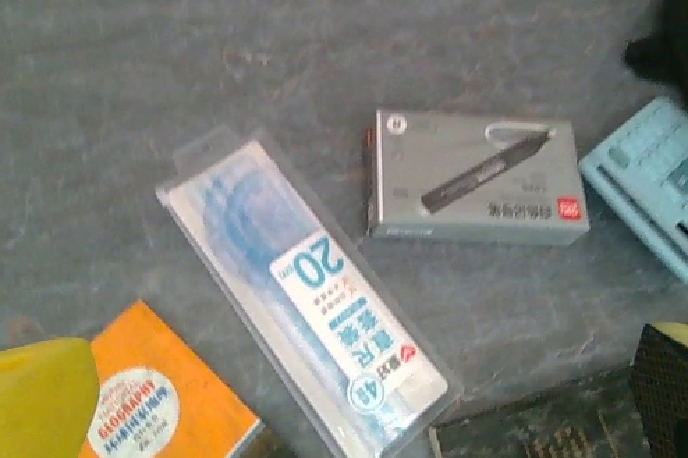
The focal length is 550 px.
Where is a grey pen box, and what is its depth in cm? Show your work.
Pixel: (475, 177)
Opposite edges: (369, 172), (581, 181)
Apparent span = √((581 - 369)² + (181 - 172)²) = 212 px
Real span ≈ 15.0 cm
Distance = focal length × real span / apparent span = 550 × 15.0 / 212 = 38.9 cm
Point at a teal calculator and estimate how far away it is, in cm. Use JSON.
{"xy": [670, 191], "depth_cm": 40.5}
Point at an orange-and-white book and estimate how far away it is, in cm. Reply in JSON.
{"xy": [155, 414], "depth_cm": 31.0}
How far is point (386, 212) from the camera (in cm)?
35.8
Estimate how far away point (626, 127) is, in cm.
43.3
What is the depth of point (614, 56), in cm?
49.0
